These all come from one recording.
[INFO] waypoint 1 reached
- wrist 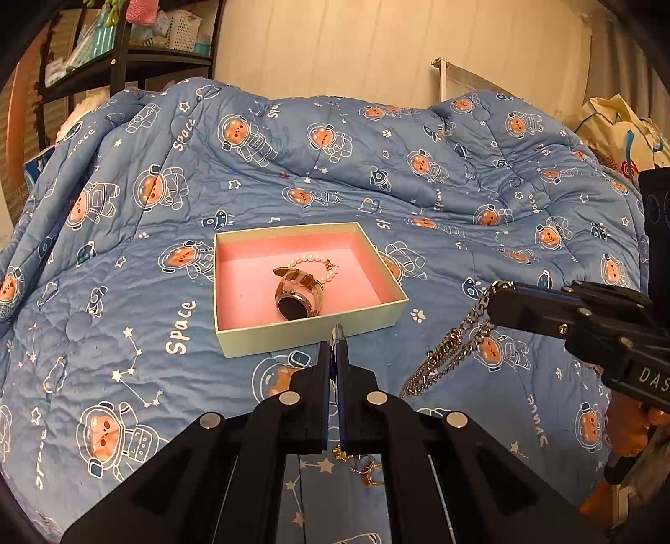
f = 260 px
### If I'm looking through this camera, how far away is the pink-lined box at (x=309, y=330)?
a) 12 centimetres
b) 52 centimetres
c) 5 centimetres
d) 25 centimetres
d

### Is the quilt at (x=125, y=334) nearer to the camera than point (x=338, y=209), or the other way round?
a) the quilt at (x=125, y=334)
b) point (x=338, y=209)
a

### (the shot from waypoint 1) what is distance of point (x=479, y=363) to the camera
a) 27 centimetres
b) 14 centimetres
a

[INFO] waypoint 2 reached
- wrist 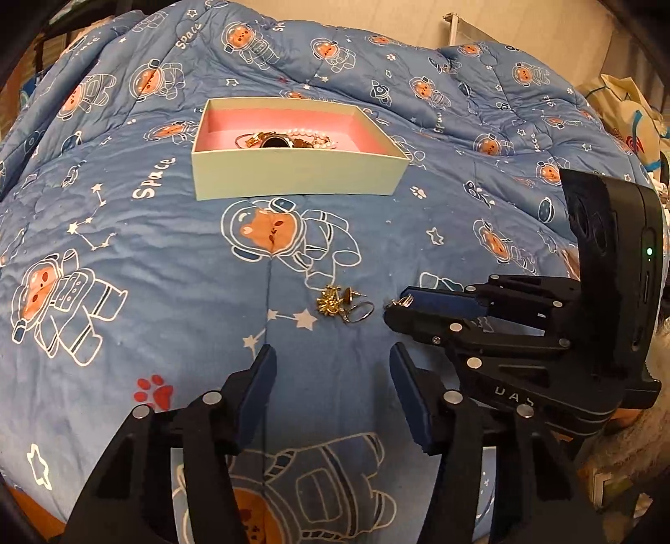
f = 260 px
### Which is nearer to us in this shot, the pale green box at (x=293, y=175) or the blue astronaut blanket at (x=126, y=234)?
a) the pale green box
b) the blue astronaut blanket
b

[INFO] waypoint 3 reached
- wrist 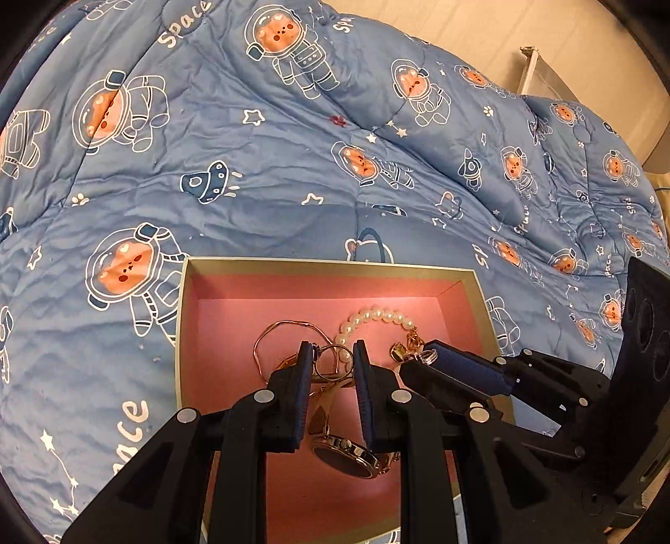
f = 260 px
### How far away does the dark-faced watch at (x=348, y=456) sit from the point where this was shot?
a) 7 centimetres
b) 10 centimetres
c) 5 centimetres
b

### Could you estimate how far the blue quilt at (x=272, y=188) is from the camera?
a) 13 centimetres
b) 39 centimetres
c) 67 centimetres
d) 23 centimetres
d

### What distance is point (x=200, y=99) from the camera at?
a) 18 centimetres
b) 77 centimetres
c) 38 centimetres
a

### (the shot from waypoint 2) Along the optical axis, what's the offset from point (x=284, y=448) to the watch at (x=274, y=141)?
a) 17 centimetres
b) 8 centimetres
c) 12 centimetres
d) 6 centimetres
c

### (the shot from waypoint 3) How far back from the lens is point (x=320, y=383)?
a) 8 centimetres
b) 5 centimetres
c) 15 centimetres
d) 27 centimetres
c

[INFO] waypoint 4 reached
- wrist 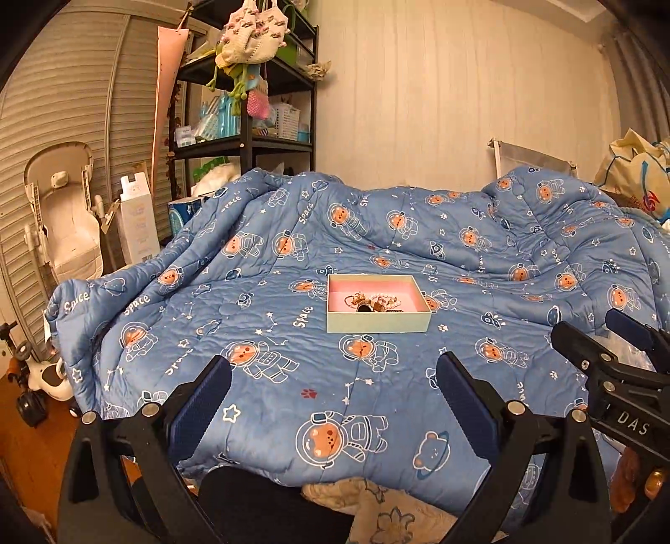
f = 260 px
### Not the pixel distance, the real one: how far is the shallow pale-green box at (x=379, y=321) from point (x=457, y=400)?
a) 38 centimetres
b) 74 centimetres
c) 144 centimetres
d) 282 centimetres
a

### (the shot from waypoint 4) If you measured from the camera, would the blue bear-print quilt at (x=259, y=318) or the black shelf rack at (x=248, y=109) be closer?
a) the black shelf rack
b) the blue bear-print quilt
b

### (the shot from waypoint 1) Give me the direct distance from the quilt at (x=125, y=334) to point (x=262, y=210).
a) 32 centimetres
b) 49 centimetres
a

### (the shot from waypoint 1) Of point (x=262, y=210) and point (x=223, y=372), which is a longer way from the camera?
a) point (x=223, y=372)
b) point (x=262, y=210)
b

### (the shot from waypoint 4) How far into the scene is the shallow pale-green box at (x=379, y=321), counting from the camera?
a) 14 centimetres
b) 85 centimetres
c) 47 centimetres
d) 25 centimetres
c

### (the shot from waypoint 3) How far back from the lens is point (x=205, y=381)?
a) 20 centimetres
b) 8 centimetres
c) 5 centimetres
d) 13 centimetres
d

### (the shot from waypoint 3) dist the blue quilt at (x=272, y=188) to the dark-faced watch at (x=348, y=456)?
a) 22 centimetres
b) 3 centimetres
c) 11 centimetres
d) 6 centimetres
a

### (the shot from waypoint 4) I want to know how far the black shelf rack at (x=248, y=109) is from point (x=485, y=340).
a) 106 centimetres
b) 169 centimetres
a

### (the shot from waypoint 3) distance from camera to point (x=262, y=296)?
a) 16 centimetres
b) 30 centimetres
a

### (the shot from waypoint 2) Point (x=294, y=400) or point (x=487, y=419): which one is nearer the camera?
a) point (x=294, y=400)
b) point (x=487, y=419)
b

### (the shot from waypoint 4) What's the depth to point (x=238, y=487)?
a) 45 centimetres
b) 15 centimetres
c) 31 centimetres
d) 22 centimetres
d

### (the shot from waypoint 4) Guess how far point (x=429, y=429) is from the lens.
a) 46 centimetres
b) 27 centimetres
b

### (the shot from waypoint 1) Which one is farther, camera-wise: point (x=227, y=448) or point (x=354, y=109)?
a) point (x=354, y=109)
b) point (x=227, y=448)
a

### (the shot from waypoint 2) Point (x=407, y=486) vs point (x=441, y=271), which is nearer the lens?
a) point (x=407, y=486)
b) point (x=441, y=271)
a

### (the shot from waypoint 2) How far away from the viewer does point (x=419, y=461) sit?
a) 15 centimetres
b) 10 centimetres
b

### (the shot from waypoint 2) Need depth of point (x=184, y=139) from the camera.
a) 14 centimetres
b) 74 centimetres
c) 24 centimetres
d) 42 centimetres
c

